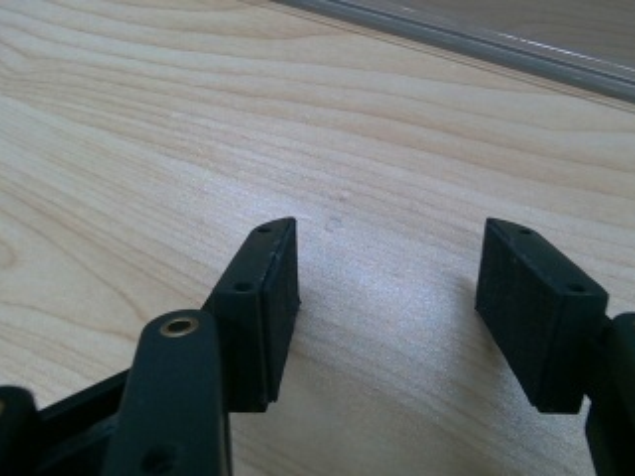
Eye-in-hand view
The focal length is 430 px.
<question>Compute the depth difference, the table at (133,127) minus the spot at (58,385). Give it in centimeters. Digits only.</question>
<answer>3.8</answer>
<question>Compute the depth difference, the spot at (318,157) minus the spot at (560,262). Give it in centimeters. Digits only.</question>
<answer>6.4</answer>
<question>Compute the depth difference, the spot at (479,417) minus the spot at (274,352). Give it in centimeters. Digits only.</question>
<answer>2.4</answer>
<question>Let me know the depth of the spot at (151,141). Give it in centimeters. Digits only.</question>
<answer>14.5</answer>
